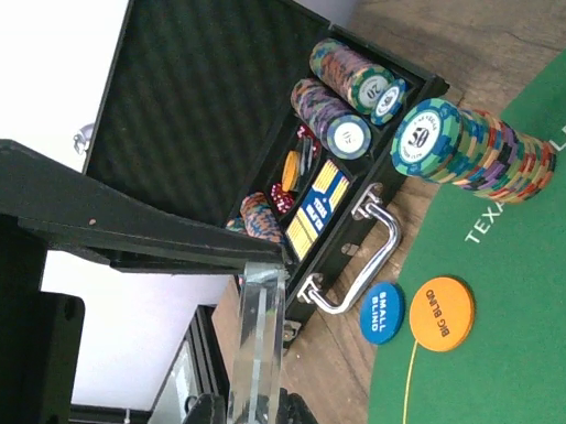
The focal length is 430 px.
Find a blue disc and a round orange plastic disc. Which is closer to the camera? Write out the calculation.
Blue disc: pixel (383, 303), depth ≈ 33.1 cm
Round orange plastic disc: pixel (442, 311), depth ≈ 27.9 cm
Comparison: 27.9 < 33.1
Closer to the camera: round orange plastic disc
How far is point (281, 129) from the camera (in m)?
0.51
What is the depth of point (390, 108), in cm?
34.6
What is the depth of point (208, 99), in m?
0.51
